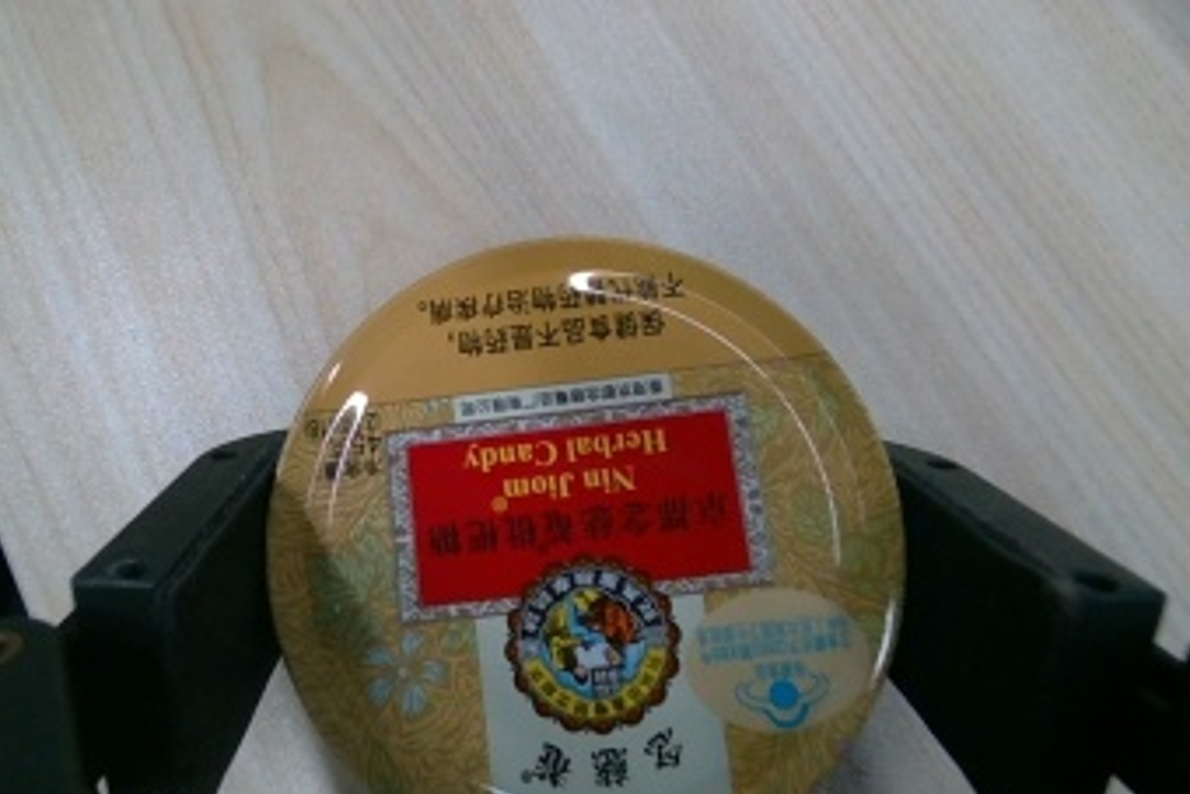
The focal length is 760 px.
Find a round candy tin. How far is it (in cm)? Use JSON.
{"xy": [589, 568], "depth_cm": 7.3}
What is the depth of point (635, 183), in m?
0.115
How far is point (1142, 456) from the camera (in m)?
0.106
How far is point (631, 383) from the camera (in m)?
0.076
